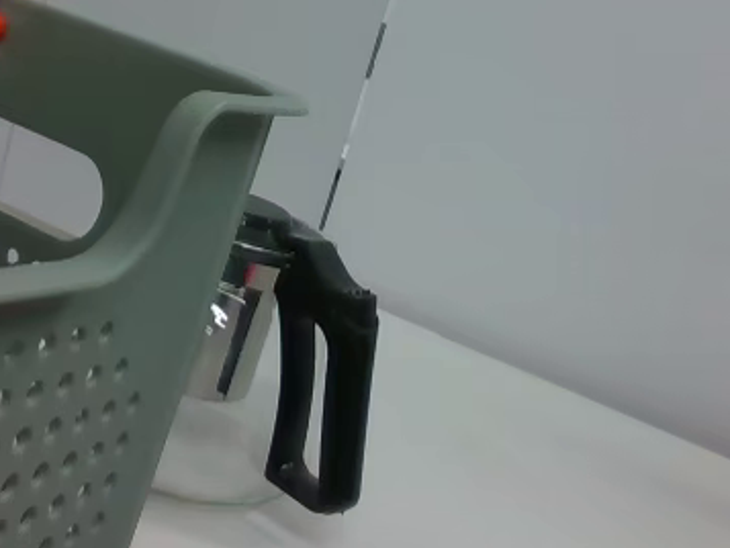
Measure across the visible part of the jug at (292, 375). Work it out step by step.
Actual span: about 11.9 cm
Endpoints: (251, 503), (334, 246)
Apparent span = sqrt((334 - 251)^2 + (503 - 246)^2) = 270 px
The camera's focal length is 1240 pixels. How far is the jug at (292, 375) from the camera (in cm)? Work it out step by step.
Distance = focal length * actual span / apparent span = 1240 * 11.9 / 270 = 54.7 cm
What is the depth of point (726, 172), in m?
0.842
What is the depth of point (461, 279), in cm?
92.0
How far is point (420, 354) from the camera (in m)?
0.850
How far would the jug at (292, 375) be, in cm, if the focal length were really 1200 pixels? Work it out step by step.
Distance = focal length * actual span / apparent span = 1200 * 11.9 / 270 = 52.9 cm
